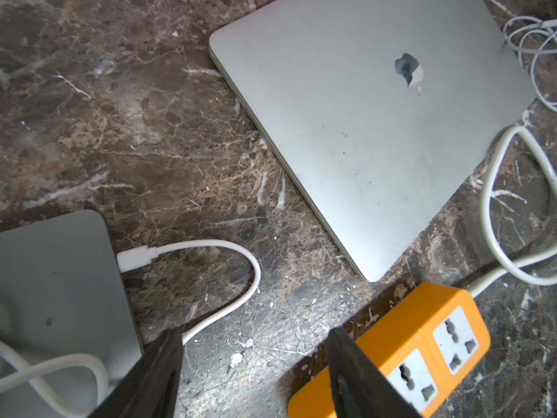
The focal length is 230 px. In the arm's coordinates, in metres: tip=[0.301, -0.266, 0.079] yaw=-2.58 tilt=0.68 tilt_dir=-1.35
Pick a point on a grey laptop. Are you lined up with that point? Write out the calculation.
Grey laptop: at (379, 148)
Where the gripper would land if lowered vertically: (226, 304)
Offset right in the picture ≈ 0.124 m
Offset up in the picture ≈ 0.110 m
Picture right, in the arm's axes = (cos(yaw), sin(yaw)) = (cos(-2.58), sin(-2.58)) = (-0.846, -0.533)
Picture up, in the arm's axes = (-sin(yaw), cos(yaw)) = (0.533, -0.846)
Move = offset right × picture right + offset up × picture up = 0.124 × (-0.846, -0.533) + 0.110 × (0.533, -0.846) = (-0.046, -0.159) m
New position = tip + move = (0.301, -0.266) + (-0.046, -0.159) = (0.255, -0.425) m
Length of the move = √((-0.046)² + (-0.159)²) = 0.166 m
Lined up (within 0.02 m)? 0.166 ≥ 0.02, so no
